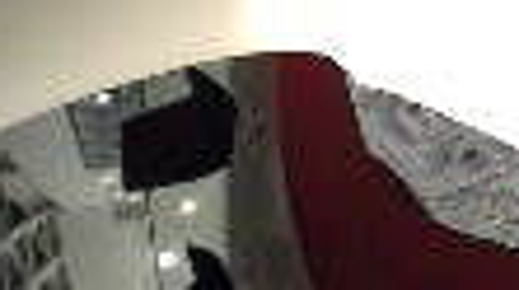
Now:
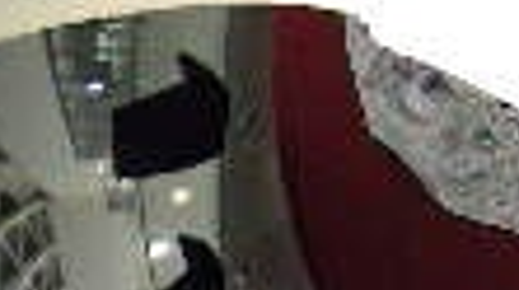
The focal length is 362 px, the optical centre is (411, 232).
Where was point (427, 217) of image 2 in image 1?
[422, 230]
